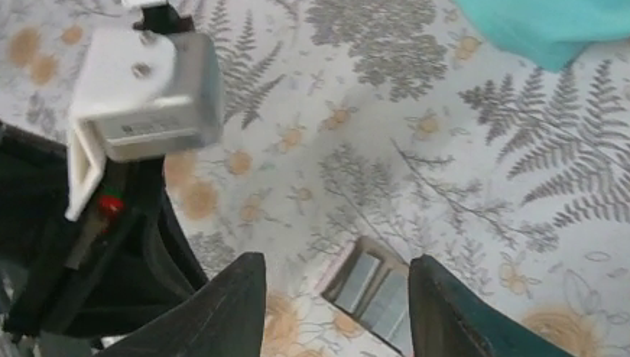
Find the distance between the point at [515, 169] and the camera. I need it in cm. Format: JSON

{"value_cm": 36.8}

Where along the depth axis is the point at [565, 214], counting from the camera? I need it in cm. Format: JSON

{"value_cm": 34.9}

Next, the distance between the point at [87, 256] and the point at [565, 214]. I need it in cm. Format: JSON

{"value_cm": 25.3}

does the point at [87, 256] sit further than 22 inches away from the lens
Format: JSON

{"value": false}

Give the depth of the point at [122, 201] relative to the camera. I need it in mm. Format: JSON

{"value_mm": 239}

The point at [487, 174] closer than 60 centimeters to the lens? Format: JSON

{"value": true}

